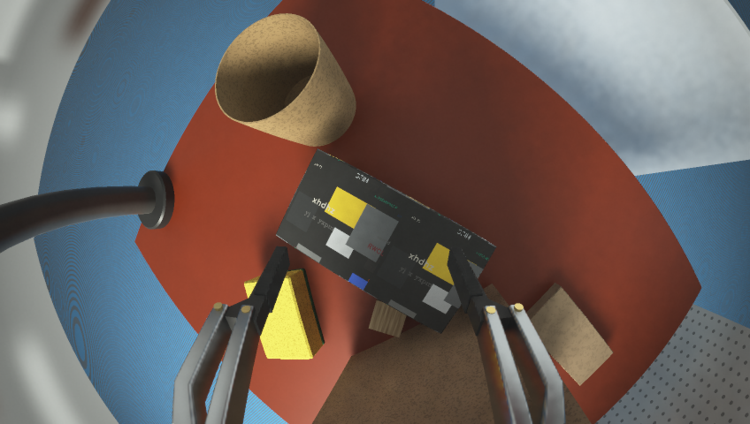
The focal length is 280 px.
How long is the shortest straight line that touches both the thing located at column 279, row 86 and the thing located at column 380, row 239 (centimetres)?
2.3
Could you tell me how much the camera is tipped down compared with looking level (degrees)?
79
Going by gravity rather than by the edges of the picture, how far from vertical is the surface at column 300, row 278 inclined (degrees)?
0
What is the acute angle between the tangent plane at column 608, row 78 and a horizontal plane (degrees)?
90
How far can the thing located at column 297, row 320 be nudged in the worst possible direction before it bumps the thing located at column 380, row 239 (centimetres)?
4.5
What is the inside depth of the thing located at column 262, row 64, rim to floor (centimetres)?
11.0
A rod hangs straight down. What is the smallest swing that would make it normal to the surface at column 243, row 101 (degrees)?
88
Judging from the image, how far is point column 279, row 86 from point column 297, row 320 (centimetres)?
24.7
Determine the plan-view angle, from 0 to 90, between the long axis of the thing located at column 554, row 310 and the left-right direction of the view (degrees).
43
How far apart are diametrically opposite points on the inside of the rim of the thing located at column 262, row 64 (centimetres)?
9.3
